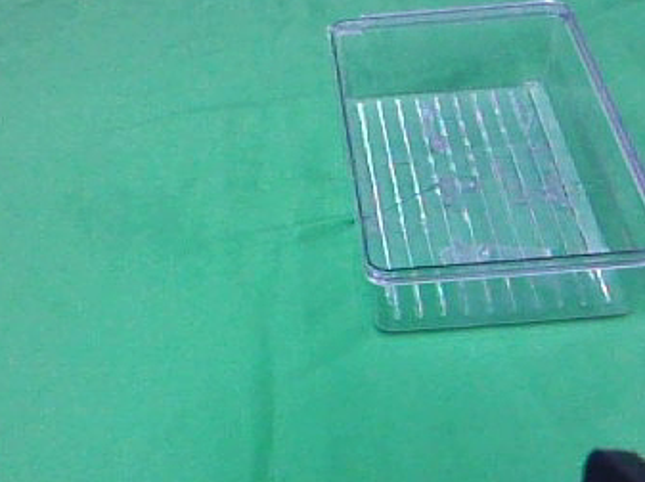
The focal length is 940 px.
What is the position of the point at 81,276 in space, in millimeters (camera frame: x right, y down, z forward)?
(-121, 18, 469)

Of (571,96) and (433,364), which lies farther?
(571,96)

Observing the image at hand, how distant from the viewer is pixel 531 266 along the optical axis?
1.341ft

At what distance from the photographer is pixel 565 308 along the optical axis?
439mm

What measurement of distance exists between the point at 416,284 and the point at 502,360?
5.9cm

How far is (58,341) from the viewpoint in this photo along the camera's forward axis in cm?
44.1

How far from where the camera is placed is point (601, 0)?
2.032ft

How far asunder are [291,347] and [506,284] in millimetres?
102

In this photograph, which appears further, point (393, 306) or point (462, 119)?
point (462, 119)

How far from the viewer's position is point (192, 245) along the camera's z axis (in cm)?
48.2

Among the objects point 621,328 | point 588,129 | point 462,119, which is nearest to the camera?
point 621,328

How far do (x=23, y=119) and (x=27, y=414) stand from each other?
0.206 metres

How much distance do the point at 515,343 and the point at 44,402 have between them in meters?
0.216

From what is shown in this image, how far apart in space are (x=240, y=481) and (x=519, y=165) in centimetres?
23.5

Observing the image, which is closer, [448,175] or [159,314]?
[159,314]

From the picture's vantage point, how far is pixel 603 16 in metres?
0.608

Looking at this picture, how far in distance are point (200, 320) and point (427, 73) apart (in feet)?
0.687

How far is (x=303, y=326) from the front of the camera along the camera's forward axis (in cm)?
44.6

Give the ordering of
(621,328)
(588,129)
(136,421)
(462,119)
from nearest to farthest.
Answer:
(136,421) < (621,328) < (588,129) < (462,119)

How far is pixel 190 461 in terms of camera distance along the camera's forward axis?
1.305 ft

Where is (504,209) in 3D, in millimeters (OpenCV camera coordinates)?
(94, -16, 495)

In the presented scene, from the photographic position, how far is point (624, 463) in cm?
11.2

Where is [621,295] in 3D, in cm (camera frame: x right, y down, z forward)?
(13.5, 2.5, 43.5)
